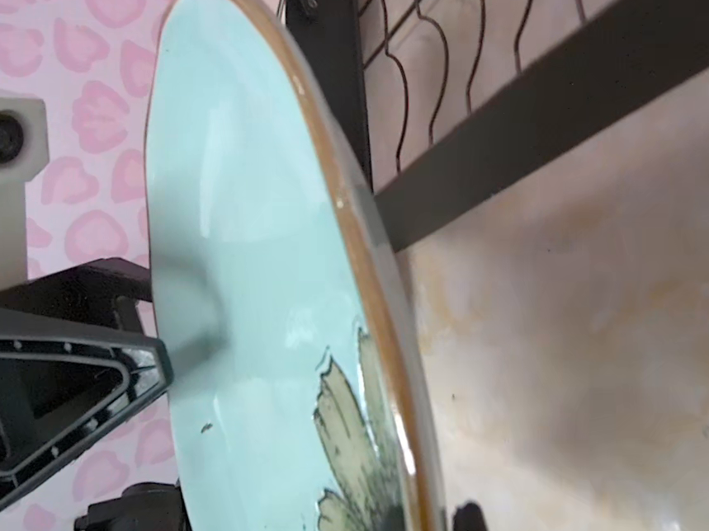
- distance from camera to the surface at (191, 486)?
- Around 23.1 centimetres
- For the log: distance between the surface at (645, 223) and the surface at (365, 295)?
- Around 14.3 centimetres
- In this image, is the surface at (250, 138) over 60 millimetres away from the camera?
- Yes
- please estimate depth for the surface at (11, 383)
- Around 21.0 centimetres
